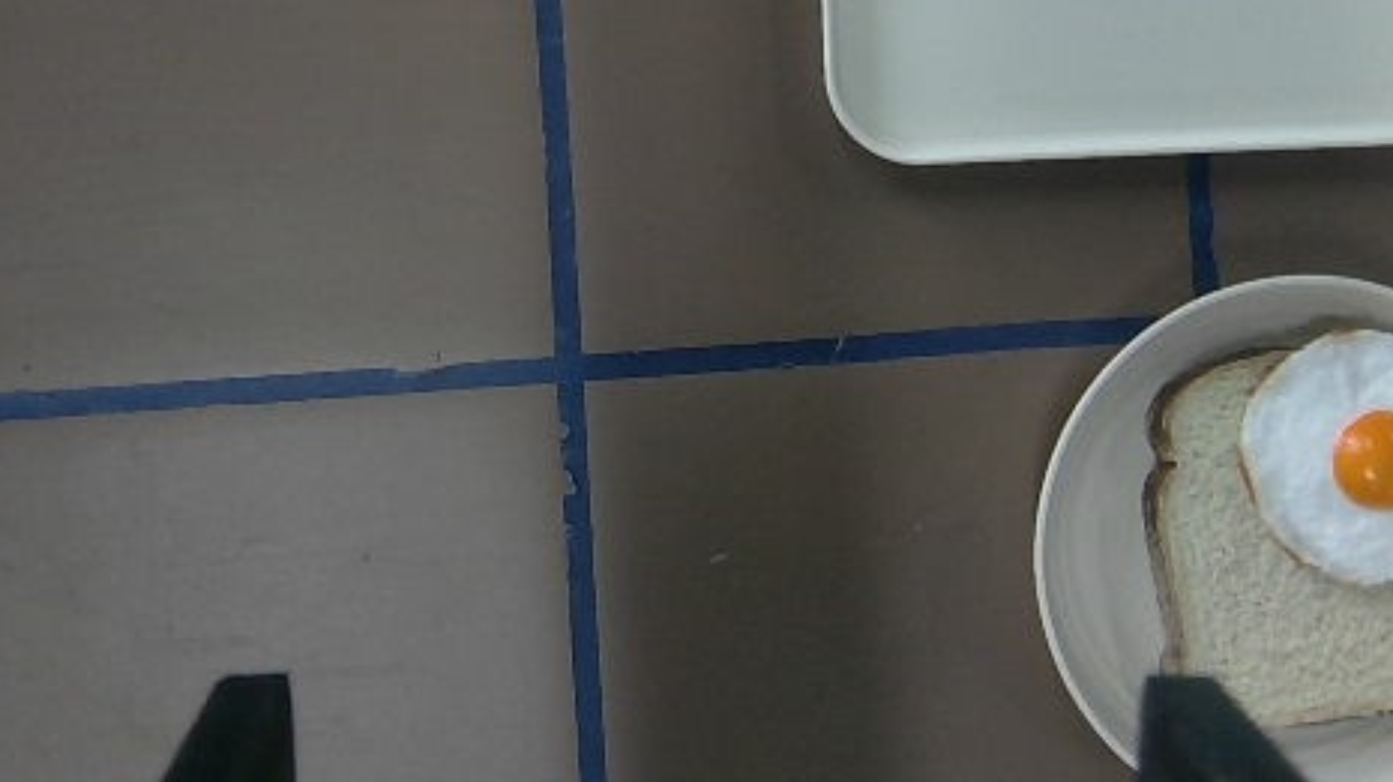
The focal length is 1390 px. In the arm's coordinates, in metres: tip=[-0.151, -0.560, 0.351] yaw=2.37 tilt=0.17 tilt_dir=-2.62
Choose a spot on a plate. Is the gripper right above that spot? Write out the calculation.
Plate: at (1088, 570)
Going straight down, the gripper lands at: (597, 411)
Error right in the image: about 0.179 m
Error up in the image: about -0.061 m
Image right, in the arm's axes = (cos(yaw), sin(yaw)) = (cos(2.37), sin(2.37)) = (-0.717, 0.697)
Image up, in the arm's axes = (-sin(yaw), cos(yaw)) = (-0.697, -0.717)
Move = error right * image right + error up * image up = 0.179 * (-0.717, 0.697) + (-0.061) * (-0.697, -0.717) = (-0.086, 0.168) m
Goal = tip + move = (-0.151, -0.560) + (-0.086, 0.168) = (-0.237, -0.392) m
Distance to move = sqrt((-0.086)^2 + 0.168^2) = 0.189 m
Lined up (within 0.02 m)? 0.189 >= 0.02, so no
